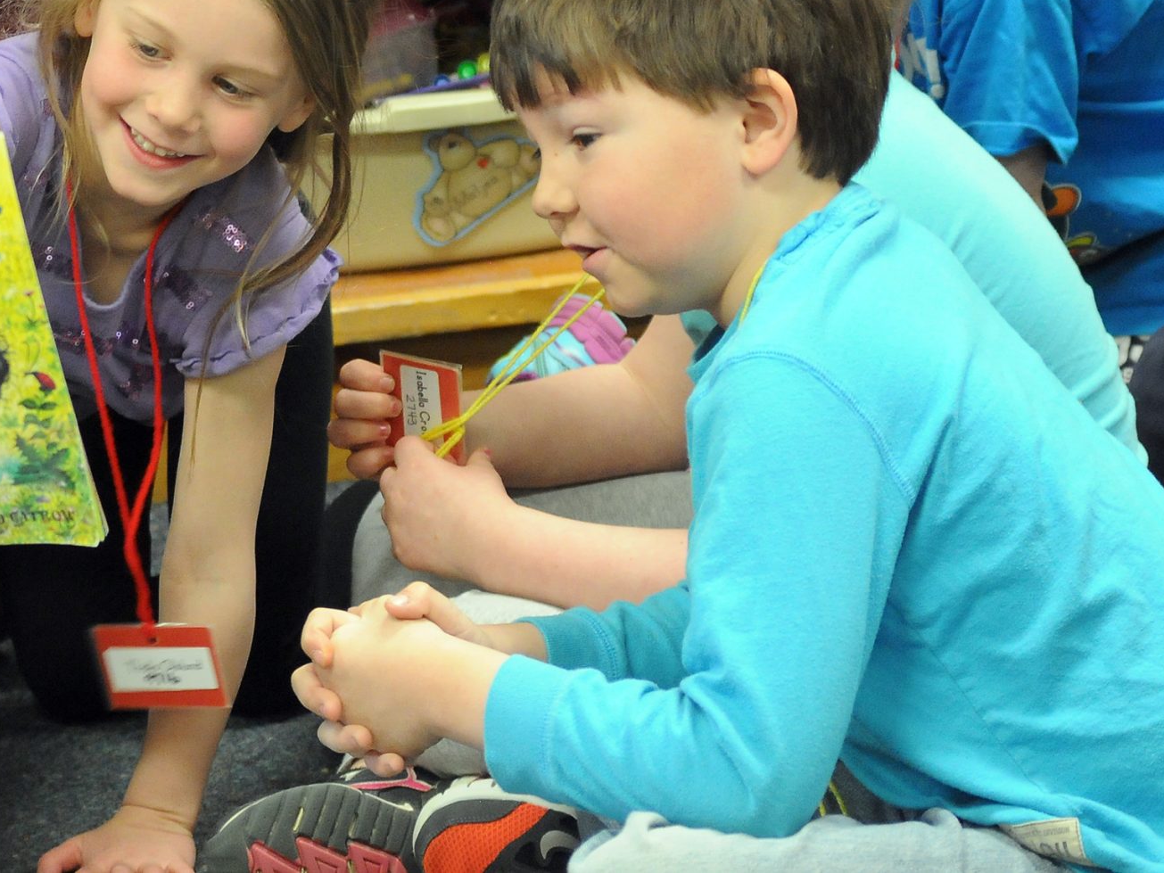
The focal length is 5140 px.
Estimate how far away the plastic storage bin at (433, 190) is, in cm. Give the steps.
Edges: (335, 242), (556, 242)
True size: about 17.7 cm
Apparent size = 556 - 335 = 221 px
Distance = focal length * true size / apparent size = 5140 * 17.7 / 221 = 411.7 cm
